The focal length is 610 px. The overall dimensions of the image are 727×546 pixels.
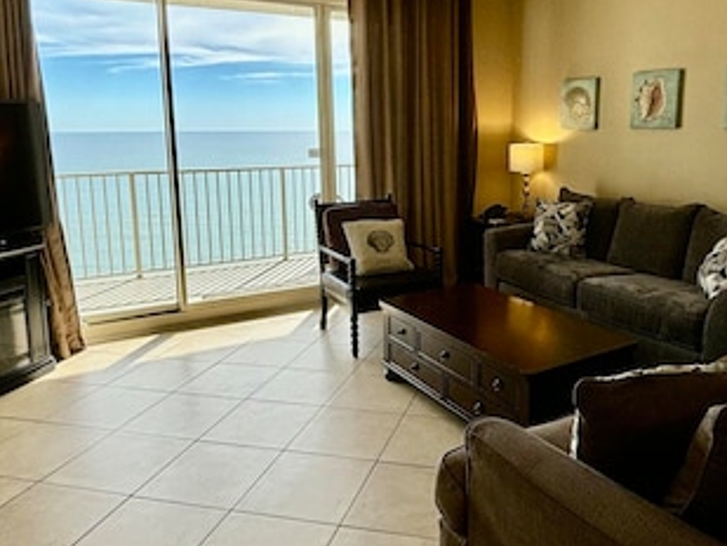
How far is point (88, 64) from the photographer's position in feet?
15.0

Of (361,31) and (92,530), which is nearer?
(92,530)

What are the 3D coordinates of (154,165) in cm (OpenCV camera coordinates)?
(-171, -92, 536)

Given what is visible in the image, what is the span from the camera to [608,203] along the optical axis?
418cm

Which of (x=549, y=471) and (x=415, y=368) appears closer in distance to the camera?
(x=549, y=471)

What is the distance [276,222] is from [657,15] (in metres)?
3.90

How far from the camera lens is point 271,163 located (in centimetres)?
599

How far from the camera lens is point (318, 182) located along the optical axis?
16.5 ft

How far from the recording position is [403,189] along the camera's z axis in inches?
196

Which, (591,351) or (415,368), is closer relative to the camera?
(591,351)

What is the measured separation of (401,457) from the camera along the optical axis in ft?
8.83

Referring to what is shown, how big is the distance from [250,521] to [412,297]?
59.9 inches

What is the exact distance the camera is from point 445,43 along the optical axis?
16.1ft

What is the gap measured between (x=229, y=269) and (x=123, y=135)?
1.66m

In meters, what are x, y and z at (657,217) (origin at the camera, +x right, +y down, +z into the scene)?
(1.92, -0.36, 3.74)

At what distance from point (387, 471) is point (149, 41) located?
331 centimetres

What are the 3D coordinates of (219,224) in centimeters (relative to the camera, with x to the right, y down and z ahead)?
(-130, -48, 599)

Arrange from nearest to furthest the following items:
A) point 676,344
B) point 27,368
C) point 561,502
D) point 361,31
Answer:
point 561,502 < point 676,344 < point 27,368 < point 361,31

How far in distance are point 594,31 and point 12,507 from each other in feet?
14.9

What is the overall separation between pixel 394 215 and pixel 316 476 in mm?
2375

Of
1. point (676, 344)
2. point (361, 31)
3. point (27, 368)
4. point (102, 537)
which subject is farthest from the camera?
point (361, 31)

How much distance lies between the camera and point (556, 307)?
379 cm

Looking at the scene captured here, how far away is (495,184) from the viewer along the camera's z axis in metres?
5.51
